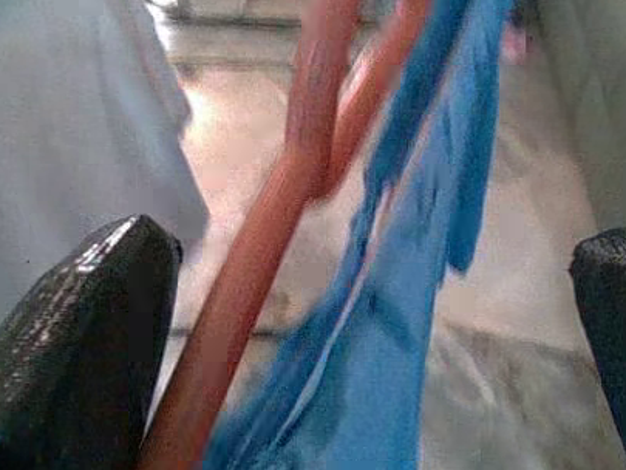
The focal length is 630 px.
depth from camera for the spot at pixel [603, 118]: 94 cm.
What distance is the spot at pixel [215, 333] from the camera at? 9 cm.
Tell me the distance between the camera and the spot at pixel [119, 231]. 9 cm.
